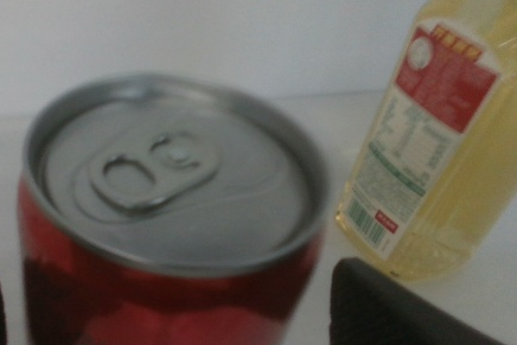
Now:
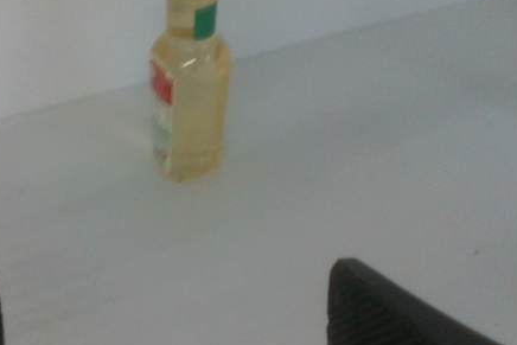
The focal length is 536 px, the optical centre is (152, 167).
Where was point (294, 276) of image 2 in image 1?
out of view
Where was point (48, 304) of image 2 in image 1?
out of view
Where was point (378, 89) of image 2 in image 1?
out of view
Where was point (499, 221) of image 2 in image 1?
out of view
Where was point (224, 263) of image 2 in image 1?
out of view
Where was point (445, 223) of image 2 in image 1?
out of view
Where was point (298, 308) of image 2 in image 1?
out of view
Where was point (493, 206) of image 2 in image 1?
out of view
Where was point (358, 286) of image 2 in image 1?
on the gripper
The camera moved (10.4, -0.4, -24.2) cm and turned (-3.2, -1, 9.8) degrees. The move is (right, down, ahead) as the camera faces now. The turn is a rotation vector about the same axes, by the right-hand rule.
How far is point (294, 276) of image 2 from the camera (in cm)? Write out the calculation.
In image 1: out of view, so can't triangulate
Depth ≈ 45.6 cm
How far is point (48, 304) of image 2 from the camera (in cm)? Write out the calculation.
In image 1: out of view, so can't triangulate
Depth ≈ 43.9 cm
